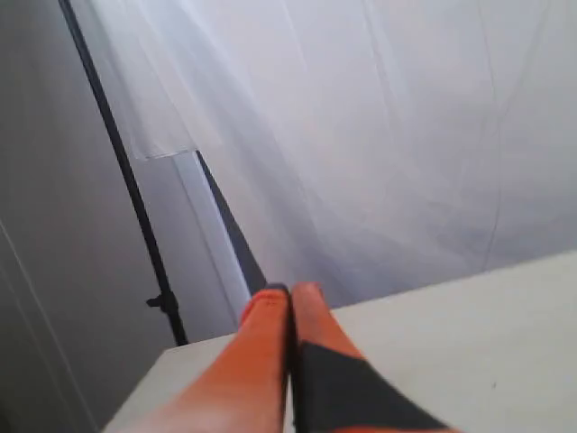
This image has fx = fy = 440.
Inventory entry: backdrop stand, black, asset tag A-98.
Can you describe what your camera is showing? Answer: Blurry orange-red and black shapes are in the foreground over a pale table, with a black pole and white sheeting behind it.
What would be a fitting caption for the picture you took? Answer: A pale tabletop in front of a white sheet backdrop.
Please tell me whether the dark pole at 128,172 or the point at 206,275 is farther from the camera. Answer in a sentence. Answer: The point at 206,275 is more distant.
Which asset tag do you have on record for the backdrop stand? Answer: The backdrop stand's asset tag is A-98.
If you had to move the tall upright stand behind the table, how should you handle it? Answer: Grip it firmly and keep it upright.
